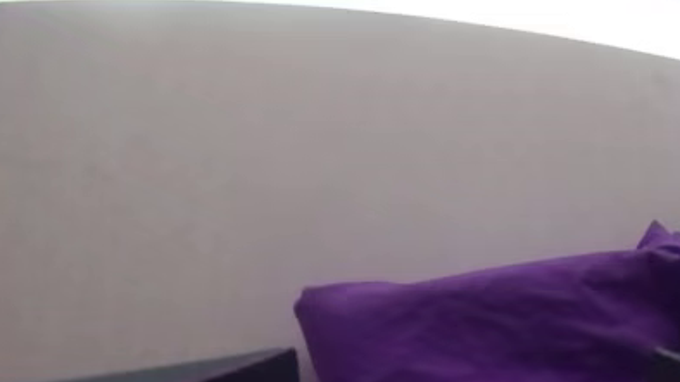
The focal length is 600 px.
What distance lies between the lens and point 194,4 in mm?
434

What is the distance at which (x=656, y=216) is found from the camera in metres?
0.459

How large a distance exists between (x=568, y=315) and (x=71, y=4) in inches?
15.76

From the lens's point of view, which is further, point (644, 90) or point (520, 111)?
point (644, 90)

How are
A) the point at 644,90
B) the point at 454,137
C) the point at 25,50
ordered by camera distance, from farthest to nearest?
1. the point at 644,90
2. the point at 454,137
3. the point at 25,50

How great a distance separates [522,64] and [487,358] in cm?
31.5

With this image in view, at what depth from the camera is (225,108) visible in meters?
0.392

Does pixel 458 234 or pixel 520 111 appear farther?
pixel 520 111

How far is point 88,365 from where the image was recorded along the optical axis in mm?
281

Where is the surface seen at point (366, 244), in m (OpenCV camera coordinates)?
(0.016, 0.033, 0.367)

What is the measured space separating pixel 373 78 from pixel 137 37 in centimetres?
18.0

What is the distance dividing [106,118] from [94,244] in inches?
3.45

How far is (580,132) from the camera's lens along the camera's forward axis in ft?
1.601

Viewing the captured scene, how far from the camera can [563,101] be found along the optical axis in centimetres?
50.2

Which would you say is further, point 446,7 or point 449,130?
point 446,7

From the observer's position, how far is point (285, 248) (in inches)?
13.77

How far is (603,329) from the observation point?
0.297 m

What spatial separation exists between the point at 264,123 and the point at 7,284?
194 millimetres

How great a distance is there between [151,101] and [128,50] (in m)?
0.049

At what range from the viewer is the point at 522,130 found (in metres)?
0.464

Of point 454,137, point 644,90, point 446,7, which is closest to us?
point 454,137

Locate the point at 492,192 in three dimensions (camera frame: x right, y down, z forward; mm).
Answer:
(109, 1, 418)

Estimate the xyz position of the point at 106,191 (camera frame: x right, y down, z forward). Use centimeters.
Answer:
(-14.1, -0.1, 33.7)
